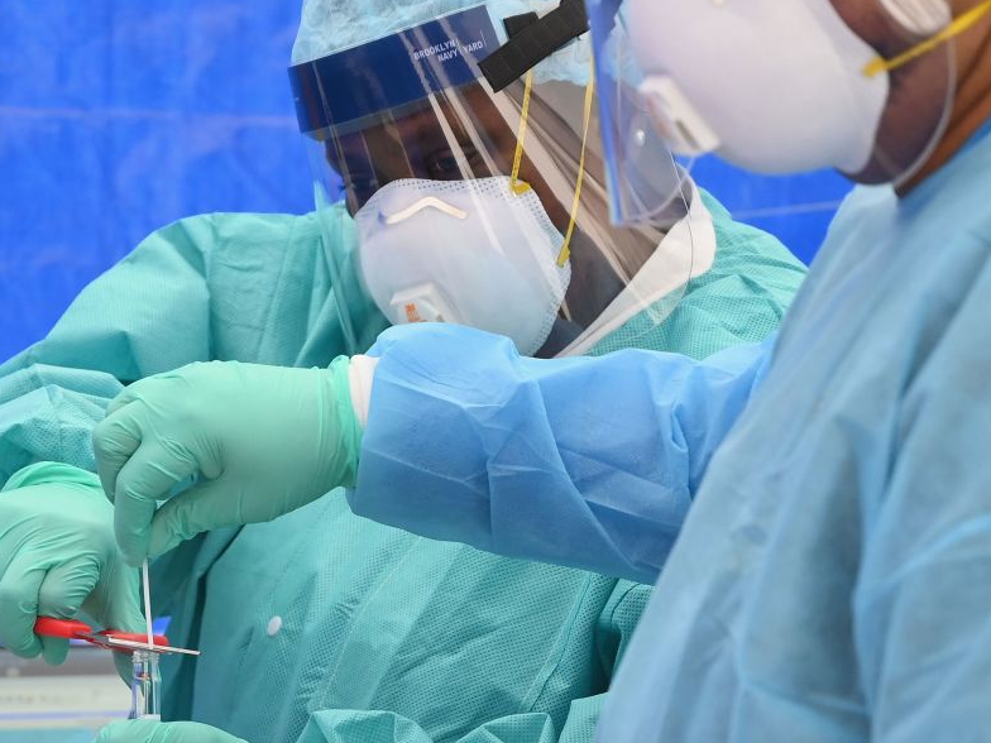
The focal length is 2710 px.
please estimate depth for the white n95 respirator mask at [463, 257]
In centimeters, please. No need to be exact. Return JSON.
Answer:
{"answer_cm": 163}
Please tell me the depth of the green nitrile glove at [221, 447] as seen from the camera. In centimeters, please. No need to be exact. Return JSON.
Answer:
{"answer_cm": 147}
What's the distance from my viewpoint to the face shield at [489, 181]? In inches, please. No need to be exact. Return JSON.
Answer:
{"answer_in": 64}
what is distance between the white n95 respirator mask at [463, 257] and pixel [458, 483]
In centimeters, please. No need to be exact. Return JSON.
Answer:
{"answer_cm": 22}
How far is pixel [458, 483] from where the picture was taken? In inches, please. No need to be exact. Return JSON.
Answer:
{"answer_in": 57}
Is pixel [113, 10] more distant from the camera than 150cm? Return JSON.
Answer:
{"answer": true}
